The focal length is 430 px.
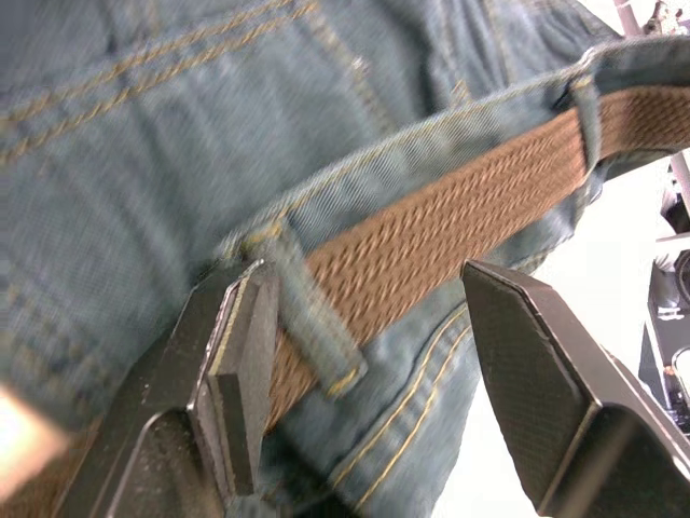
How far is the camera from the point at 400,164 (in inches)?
5.07

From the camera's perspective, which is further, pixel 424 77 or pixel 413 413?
pixel 424 77

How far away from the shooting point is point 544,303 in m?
0.071

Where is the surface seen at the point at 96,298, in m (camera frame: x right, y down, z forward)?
(-0.052, 0.009, 0.090)

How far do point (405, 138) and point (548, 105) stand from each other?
0.124 meters

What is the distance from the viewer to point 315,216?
0.376 ft

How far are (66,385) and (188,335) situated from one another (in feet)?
0.132

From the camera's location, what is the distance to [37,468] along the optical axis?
0.262 ft

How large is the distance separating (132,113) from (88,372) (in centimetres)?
6.0

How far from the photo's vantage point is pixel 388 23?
6.84 inches

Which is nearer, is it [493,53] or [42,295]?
[42,295]

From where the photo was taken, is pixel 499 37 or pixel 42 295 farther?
pixel 499 37

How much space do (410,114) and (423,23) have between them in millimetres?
48

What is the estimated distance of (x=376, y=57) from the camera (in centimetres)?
16.6

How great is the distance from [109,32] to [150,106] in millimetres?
20

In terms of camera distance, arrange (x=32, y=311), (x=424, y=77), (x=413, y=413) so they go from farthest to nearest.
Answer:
(x=424, y=77), (x=413, y=413), (x=32, y=311)

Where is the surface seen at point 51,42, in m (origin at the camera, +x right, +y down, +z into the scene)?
(-0.065, -0.048, 0.095)

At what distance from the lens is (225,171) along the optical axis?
0.112m

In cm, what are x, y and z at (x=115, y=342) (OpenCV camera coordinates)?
(-4.8, 1.8, 9.1)

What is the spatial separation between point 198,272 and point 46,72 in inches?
2.14

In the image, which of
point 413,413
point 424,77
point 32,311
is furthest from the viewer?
point 424,77

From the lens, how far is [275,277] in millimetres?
86

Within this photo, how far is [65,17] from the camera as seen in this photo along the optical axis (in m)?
0.098
